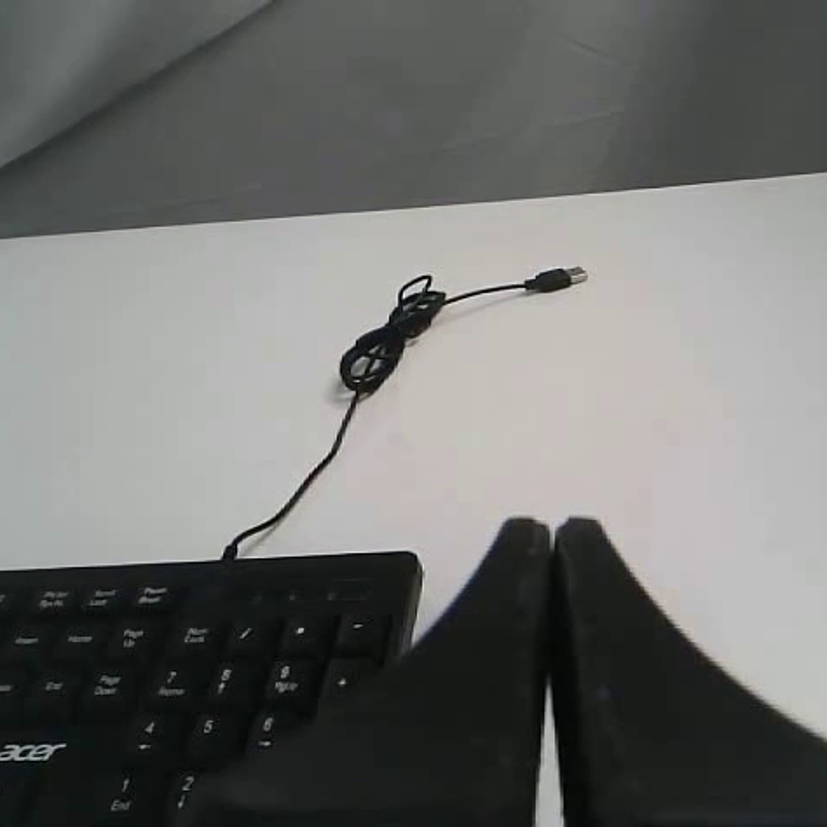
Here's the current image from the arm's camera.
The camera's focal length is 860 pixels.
Prompt: In the wrist cam view, is the keyboard at (173, 672) up or down from where the gripper points, and by how much?
Response: down 115 millimeters

Prompt: Would the gripper still be short of the keyboard at (173, 672) after advancing 70 millimeters in the direction it points?
Response: yes

Prompt: Is the keyboard at (173, 672) sitting left or right of the fingertips?
Response: left

